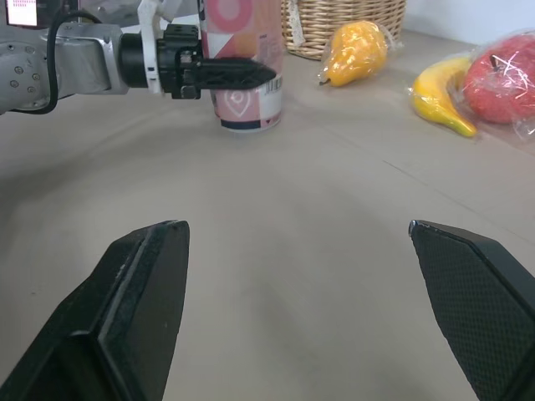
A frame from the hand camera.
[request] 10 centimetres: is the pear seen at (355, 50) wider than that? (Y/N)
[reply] N
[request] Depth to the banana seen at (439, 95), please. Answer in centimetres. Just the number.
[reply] 32.9
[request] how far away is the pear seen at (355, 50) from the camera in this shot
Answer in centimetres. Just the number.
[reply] 37.2
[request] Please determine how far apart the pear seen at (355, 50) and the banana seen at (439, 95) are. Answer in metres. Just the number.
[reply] 0.107
